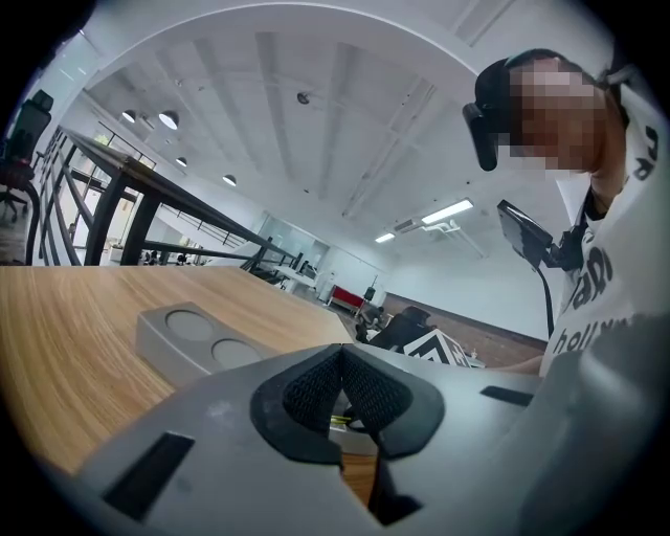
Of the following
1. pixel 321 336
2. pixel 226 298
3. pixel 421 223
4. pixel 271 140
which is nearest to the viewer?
pixel 226 298

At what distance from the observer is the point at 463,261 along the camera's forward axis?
3.25m

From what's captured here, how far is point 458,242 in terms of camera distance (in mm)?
2855

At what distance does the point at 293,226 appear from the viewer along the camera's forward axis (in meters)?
5.72

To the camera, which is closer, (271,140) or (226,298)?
(226,298)

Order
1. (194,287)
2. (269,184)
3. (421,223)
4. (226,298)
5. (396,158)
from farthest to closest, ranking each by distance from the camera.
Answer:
(269,184), (421,223), (396,158), (226,298), (194,287)

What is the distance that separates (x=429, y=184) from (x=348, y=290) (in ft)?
13.70

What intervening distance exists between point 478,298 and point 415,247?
9.772 feet

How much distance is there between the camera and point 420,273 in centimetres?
462.8

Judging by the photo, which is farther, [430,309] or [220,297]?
[430,309]

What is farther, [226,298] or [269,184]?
[269,184]

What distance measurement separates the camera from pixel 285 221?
5689 millimetres

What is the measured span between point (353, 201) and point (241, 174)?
15.287 ft

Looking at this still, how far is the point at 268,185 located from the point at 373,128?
4.70m

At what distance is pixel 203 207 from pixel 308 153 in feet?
13.60

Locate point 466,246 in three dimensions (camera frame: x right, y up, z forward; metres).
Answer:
(2.688, 0.440, 2.785)

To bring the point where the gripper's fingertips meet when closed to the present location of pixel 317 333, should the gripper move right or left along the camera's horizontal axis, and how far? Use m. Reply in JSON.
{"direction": "left", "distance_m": 0.092}

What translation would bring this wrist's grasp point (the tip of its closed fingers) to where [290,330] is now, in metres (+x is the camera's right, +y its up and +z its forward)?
(-0.178, -0.171, 0.419)

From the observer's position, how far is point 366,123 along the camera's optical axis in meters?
2.16

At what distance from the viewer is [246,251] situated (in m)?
4.60

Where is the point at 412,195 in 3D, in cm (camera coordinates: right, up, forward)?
(171.7, 166.6, 326.8)

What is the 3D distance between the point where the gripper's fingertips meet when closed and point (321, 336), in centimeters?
54.7

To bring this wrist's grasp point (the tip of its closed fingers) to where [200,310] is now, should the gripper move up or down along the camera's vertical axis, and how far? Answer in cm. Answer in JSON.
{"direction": "down", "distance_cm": 2.6}

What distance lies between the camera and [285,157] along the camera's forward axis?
4211 millimetres

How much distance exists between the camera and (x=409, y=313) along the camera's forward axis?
1.45 metres

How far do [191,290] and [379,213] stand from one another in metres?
5.05

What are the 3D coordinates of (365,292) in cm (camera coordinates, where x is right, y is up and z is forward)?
(92.1, -84.5, 520.9)
